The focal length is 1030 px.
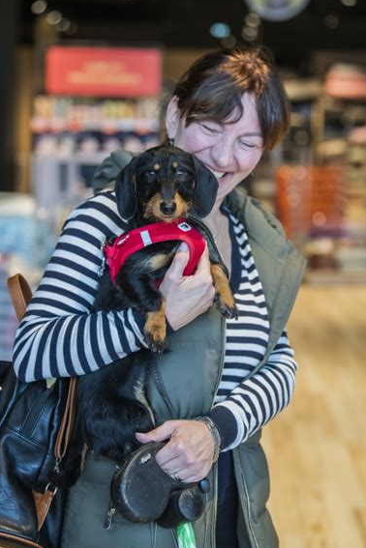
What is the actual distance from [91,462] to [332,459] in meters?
3.34

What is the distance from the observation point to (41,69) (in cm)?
1083

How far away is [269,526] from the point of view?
5.89 ft

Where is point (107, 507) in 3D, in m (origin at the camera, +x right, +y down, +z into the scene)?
(-0.12, 0.37, 1.61)

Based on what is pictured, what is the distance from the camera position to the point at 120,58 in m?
9.96

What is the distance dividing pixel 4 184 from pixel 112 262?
1007 cm

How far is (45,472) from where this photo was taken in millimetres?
1593

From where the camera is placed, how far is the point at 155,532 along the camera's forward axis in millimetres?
1602

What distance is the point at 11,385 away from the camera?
1611mm

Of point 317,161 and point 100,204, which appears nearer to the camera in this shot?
point 100,204

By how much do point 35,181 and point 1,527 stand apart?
7.83 metres

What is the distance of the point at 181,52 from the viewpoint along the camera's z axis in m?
24.9

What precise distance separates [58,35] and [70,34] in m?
0.42

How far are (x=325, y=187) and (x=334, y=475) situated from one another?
24.1ft

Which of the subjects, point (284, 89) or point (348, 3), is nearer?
point (284, 89)

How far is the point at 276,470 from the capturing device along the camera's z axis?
4672 millimetres

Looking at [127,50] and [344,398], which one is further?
[127,50]

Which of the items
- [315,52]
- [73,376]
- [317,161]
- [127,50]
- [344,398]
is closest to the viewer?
[73,376]

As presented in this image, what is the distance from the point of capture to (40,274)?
15.0 ft

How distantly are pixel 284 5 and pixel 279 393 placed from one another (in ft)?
32.3

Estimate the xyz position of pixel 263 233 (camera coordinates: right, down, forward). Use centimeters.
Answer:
(15, -8, 193)

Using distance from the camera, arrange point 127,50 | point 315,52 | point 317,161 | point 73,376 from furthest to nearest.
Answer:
point 315,52, point 317,161, point 127,50, point 73,376

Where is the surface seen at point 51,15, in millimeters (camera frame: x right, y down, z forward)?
(-2944, -5801, 23064)
